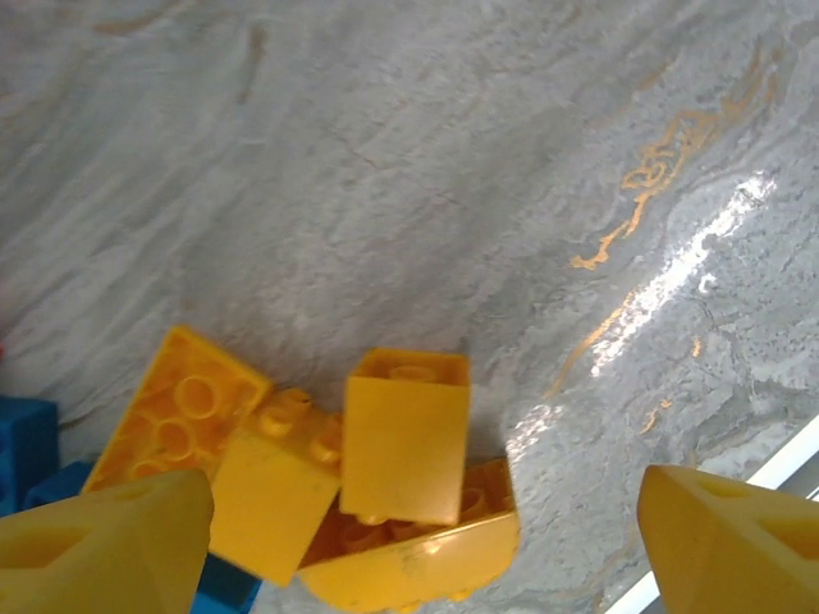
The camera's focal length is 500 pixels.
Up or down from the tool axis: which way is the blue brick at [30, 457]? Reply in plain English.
Shift down.
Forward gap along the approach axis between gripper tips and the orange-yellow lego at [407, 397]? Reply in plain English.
Still 3.7 cm.
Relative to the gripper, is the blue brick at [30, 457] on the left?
yep
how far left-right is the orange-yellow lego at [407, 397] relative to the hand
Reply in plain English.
Approximately 0.4 cm to the left.
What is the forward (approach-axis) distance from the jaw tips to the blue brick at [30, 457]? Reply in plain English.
5.5 cm.
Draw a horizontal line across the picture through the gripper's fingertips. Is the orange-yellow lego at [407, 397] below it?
Nope.
